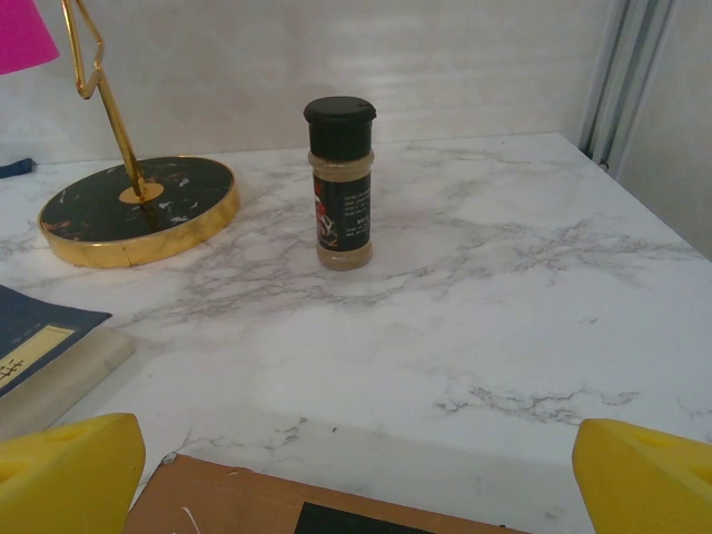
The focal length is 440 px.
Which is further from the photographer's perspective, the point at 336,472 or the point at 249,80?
the point at 249,80

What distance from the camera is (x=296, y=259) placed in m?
0.313

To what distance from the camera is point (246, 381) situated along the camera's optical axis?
0.748ft

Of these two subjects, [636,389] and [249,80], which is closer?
[636,389]

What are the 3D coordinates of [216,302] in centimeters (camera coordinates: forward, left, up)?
(28.0, 8.9, -2.0)

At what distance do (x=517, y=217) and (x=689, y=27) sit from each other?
0.218 meters

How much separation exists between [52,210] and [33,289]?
8.0cm

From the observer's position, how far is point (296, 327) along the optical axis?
10.16 inches

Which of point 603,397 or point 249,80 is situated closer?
point 603,397

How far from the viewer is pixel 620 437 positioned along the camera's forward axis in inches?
3.10

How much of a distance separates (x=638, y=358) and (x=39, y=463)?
255mm

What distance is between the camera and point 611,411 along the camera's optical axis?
20.4 centimetres

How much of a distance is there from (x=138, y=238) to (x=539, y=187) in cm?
32.8

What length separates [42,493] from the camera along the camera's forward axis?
67 mm

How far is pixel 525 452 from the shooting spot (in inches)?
7.48

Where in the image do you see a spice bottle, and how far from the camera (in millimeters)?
(340, 184), 261 millimeters

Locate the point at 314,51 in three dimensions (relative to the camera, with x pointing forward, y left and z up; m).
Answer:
(0.415, 0.039, 0.208)

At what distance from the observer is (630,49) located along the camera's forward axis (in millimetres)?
408
